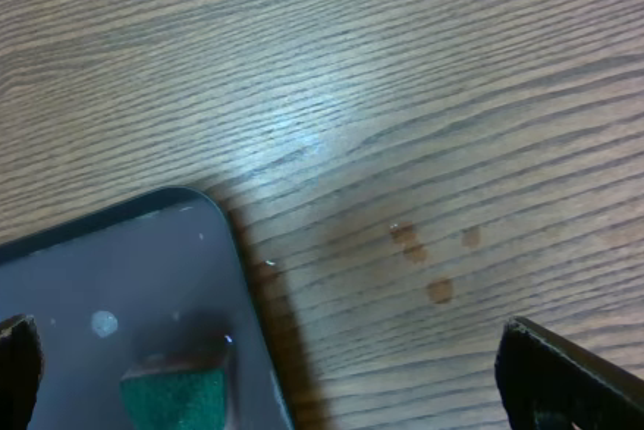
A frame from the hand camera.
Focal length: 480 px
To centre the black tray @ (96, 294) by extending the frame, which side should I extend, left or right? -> left
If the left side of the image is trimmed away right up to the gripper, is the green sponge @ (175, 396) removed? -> yes
